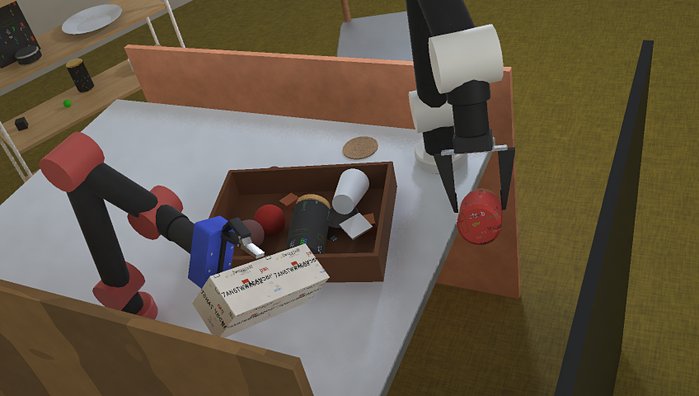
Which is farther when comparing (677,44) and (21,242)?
(677,44)

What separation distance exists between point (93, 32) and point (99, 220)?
159.6 centimetres

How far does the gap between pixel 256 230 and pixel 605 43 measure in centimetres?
243.1

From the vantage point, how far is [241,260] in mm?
1461

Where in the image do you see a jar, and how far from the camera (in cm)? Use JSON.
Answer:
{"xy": [310, 223], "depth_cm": 147.9}

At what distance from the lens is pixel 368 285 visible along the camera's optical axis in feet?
4.74

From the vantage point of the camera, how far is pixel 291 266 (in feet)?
3.85

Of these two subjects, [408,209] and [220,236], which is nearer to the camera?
[220,236]

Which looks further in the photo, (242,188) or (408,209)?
(242,188)

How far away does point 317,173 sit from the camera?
65.36 inches

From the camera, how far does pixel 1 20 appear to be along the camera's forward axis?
2.47 meters

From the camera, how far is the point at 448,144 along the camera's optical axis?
1647mm

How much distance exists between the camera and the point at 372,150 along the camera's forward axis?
178.0cm

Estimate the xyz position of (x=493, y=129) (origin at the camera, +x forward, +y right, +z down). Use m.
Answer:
(1.879, 0.382, -0.183)

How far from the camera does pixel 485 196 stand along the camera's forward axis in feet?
4.16

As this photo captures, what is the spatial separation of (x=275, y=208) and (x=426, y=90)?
16.60 inches

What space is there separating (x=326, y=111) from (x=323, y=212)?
63.5cm

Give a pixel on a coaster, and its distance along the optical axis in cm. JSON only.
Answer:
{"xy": [360, 148], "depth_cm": 179.8}

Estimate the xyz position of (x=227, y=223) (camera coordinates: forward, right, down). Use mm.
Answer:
(1172, -203, 42)
